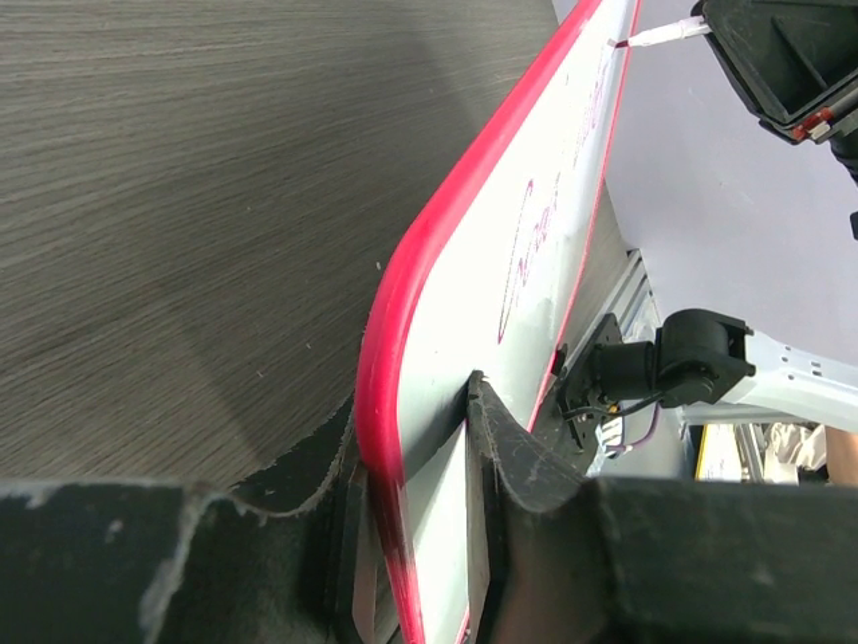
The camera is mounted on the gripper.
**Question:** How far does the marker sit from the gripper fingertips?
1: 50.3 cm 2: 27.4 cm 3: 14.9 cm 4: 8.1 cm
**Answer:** 2

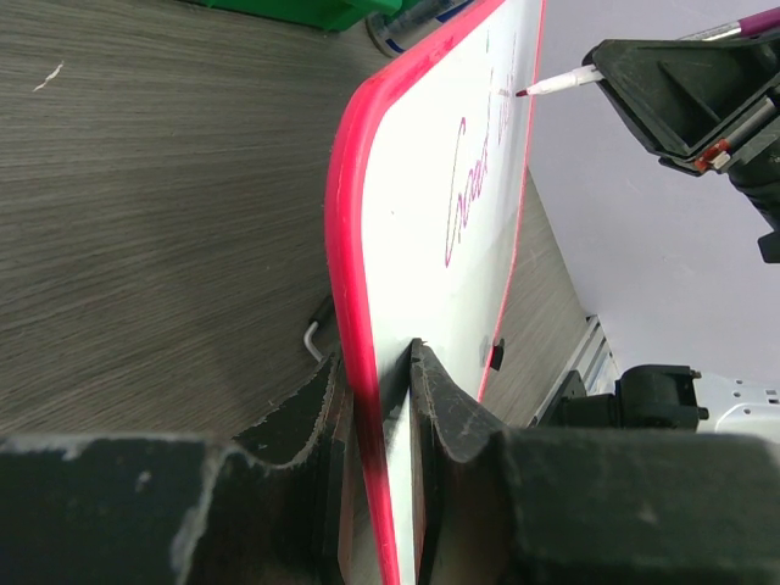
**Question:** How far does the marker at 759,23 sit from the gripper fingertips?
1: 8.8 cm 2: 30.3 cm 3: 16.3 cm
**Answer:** 2

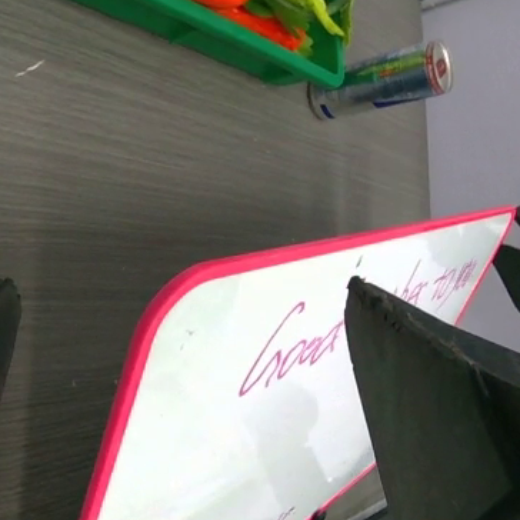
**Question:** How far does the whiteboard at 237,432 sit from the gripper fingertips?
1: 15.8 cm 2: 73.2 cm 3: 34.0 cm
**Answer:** 1

